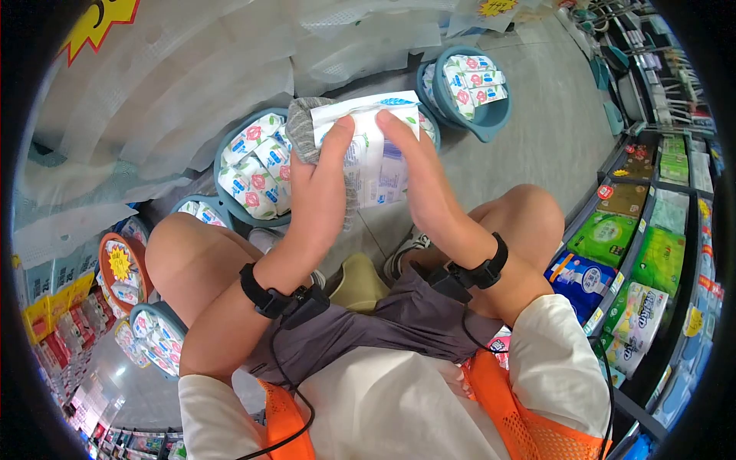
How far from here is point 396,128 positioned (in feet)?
0.650

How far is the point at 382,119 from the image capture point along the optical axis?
19.8 centimetres

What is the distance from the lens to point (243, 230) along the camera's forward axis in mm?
618

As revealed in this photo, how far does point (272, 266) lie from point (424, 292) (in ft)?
1.001

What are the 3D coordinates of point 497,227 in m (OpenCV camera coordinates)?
(0.202, -0.002, 0.341)

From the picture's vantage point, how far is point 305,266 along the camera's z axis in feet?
0.740

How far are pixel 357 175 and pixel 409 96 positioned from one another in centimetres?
10.0

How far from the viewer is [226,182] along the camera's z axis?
0.443 meters

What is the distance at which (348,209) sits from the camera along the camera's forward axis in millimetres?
268

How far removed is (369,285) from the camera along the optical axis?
60.5 cm

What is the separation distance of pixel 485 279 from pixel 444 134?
24.80 inches

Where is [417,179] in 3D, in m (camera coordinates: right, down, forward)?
(0.043, -0.046, 0.213)

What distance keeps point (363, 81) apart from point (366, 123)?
60.3cm

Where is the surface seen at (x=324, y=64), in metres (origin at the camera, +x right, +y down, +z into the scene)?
(-0.085, -0.302, 0.348)

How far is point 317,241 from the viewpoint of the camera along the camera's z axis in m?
0.216

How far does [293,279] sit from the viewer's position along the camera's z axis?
22.6 centimetres
